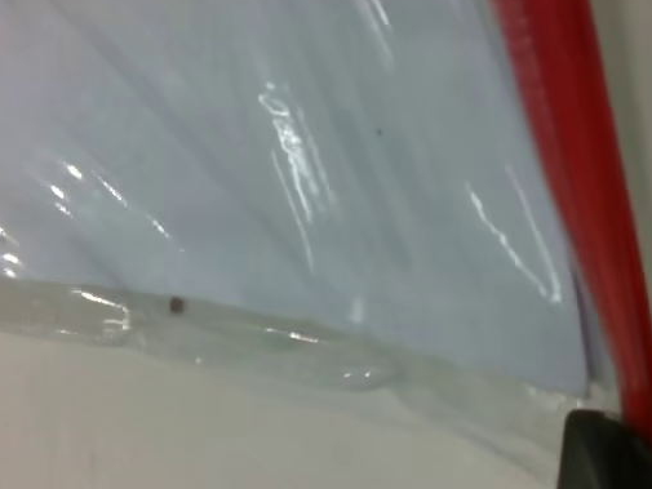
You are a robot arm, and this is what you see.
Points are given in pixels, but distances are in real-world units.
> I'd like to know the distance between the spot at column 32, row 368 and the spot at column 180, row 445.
0.050 m
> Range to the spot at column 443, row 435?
0.173 m
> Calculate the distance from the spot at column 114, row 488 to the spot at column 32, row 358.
0.044 m
